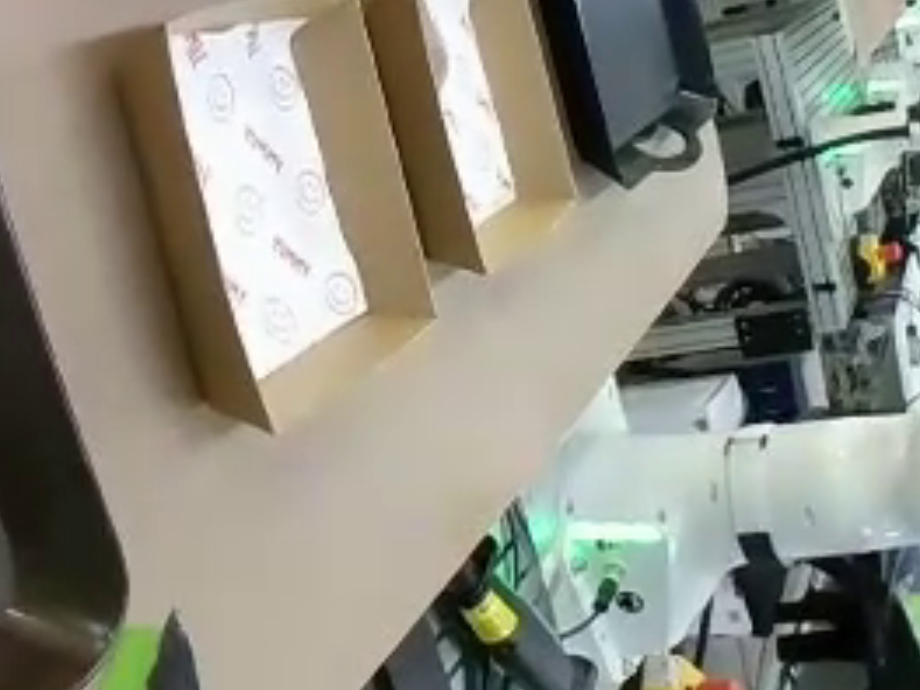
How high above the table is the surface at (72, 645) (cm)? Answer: 1.9 centimeters
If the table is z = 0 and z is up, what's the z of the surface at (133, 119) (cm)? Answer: 0.0 centimeters
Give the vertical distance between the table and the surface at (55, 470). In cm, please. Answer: 2.0 centimeters
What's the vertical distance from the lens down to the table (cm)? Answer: 28.6 centimeters
